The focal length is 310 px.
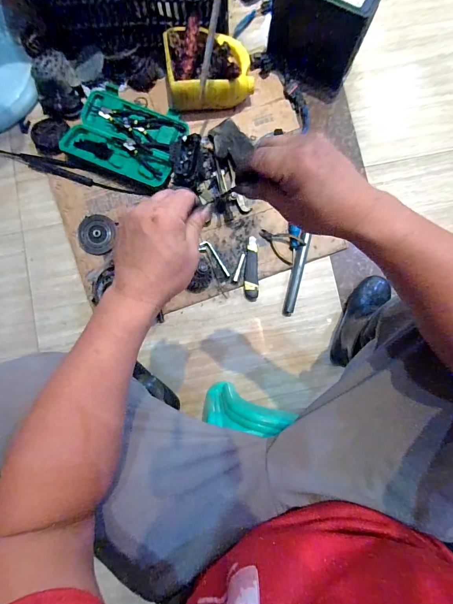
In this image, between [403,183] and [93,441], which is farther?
[403,183]

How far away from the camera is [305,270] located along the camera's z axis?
2.608 ft

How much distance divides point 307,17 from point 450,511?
99.9cm

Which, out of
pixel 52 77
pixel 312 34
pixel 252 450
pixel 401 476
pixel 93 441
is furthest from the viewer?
pixel 52 77

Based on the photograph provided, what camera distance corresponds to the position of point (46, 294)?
83.9 centimetres

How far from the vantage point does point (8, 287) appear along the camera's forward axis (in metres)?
0.85

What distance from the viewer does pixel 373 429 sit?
0.39m

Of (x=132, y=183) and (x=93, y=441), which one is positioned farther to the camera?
(x=132, y=183)

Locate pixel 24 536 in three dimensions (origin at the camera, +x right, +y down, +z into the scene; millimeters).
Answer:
(-155, 180, 233)

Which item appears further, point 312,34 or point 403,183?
point 403,183

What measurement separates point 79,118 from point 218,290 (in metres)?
0.62

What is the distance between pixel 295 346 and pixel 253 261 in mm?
251

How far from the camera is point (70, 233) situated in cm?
83.6

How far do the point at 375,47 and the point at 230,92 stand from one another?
1.738 feet

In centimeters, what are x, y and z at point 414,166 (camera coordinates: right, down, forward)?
(52.6, -37.7, 86.1)

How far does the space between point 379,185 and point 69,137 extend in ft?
2.84

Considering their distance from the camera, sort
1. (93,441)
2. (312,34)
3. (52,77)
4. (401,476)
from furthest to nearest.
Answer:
1. (52,77)
2. (312,34)
3. (401,476)
4. (93,441)

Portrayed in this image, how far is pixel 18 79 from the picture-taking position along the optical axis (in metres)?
0.89

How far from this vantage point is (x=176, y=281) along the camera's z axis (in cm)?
28.7

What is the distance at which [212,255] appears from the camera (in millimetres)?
816

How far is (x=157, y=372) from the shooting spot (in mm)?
795

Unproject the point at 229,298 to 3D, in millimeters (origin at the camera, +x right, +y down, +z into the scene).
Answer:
(7, -10, 817)

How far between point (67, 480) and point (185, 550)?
0.21 meters
